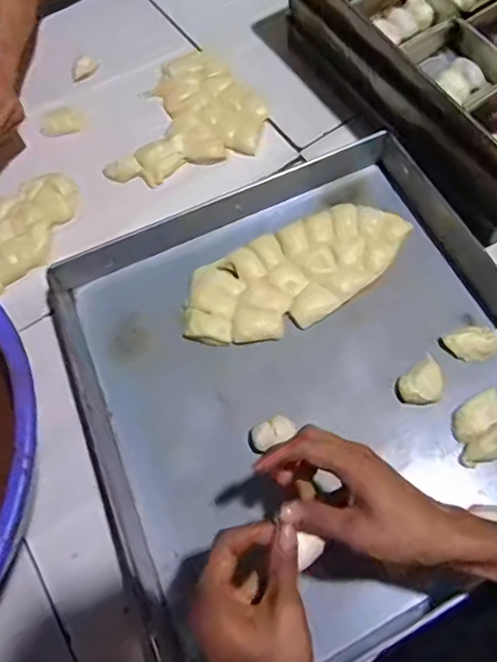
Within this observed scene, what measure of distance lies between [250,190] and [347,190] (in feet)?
0.418

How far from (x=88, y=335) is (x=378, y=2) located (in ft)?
1.856

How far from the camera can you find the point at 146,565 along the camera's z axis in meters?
0.539

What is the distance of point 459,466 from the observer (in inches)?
21.75

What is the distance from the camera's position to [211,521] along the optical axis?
55.8cm

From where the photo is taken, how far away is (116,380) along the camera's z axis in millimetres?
610

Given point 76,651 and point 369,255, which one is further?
point 369,255

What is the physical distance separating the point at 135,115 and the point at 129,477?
56.0 centimetres

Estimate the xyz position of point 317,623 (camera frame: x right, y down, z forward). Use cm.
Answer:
(6.2, 25.1, 50.5)

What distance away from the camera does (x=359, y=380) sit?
1.940 feet

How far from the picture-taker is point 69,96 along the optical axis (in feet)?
2.647

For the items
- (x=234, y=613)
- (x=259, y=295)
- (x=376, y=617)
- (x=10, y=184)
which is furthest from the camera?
(x=10, y=184)

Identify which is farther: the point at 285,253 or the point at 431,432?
the point at 285,253

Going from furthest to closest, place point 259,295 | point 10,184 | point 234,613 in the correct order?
1. point 10,184
2. point 259,295
3. point 234,613

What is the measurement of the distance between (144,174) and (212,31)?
296mm

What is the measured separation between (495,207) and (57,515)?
1.851 feet

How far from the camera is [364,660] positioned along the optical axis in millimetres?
499

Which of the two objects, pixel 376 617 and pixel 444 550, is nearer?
pixel 444 550

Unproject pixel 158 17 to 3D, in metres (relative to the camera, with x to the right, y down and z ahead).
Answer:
(-0.149, -0.514, 0.813)

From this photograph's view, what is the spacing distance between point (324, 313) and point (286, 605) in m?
0.318

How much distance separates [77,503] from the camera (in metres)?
0.568

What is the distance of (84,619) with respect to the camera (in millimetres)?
539

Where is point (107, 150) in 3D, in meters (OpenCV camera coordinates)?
(-0.226, -0.290, 0.831)
